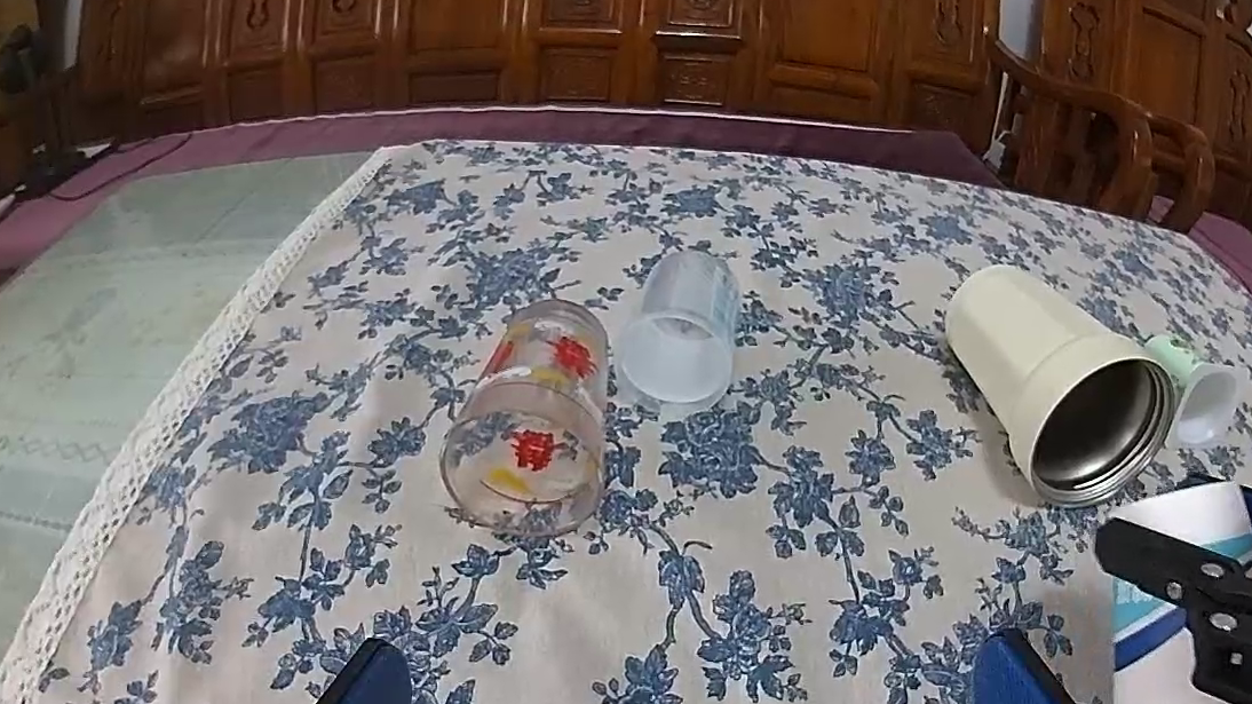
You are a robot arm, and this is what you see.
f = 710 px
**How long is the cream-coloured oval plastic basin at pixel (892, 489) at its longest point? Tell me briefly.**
I can't answer that: there isn't a cream-coloured oval plastic basin in the photo.

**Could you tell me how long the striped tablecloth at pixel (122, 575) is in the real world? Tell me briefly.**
I can't see the striped tablecloth here.

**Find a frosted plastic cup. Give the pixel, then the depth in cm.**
(684, 341), 35 cm

